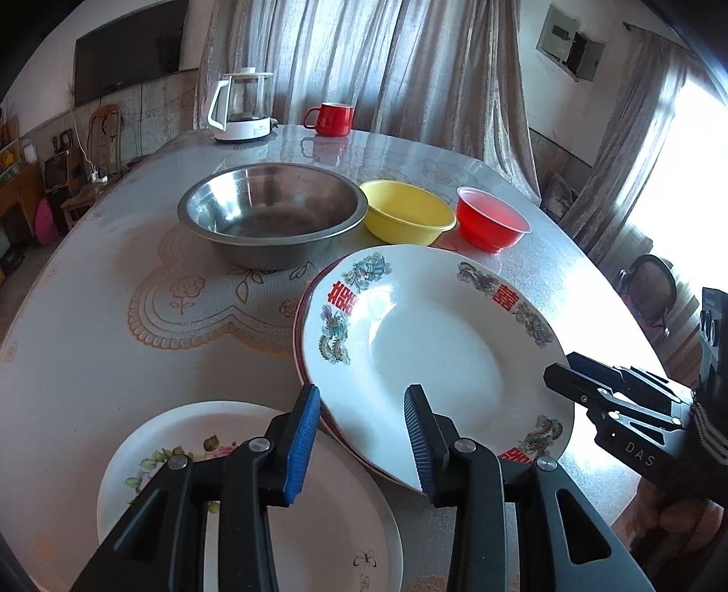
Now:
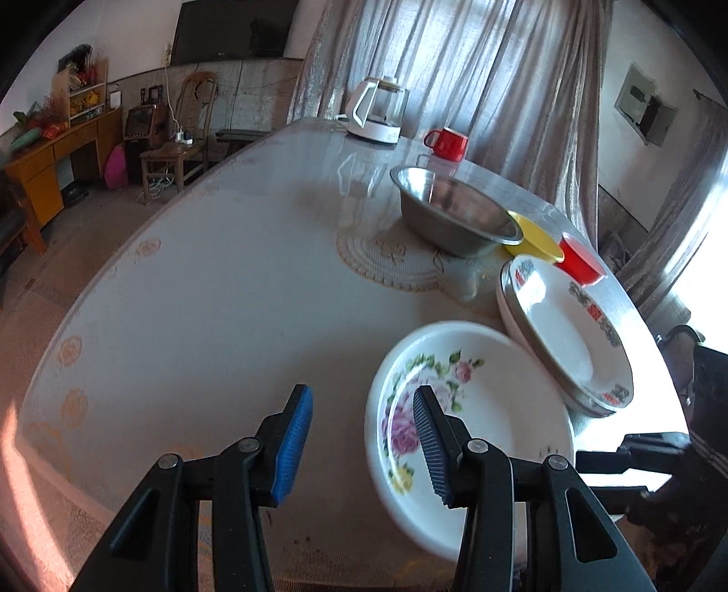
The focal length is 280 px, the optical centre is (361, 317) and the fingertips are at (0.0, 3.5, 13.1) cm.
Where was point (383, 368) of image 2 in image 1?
[103, 482]
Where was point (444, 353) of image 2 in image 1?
[194, 441]
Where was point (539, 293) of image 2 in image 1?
[397, 297]
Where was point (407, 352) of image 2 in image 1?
[132, 455]
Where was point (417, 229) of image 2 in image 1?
[220, 252]
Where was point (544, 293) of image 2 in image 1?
[408, 295]
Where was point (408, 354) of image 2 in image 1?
[136, 456]
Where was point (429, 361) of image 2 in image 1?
[177, 453]
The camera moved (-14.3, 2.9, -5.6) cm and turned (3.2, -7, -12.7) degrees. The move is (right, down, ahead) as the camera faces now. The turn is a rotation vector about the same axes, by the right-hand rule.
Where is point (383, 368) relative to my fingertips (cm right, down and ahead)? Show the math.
Match in image 1: (103, 482)
Lens distortion: too large to triangulate
Depth by eye: about 14.2 cm
Right of the camera = (x - centre x) * depth / focal length = (383 - 361) * 14.2 / 280 = 1.1 cm
Down from the camera = (y - centre y) * depth / focal length = (368 - 317) * 14.2 / 280 = 2.6 cm
From the fingertips = (right, down, depth) - fingertips = (1.1, 2.6, 14.2) - (0.0, 3.5, 13.1) = (1.1, -0.9, 1.1) cm
Between the fingers? maybe
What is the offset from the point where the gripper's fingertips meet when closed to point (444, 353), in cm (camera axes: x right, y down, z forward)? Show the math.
Match in image 1: (194, 441)
Lens distortion: too large to triangulate
Depth by eye: about 17.4 cm
Right of the camera: about 5.4 cm
Down from the camera: about 2.3 cm
From the fingertips = (right, down, depth) - fingertips = (5.4, 2.3, 17.4) - (0.0, 3.5, 13.1) = (5.4, -1.2, 4.3) cm
Between the fingers? no
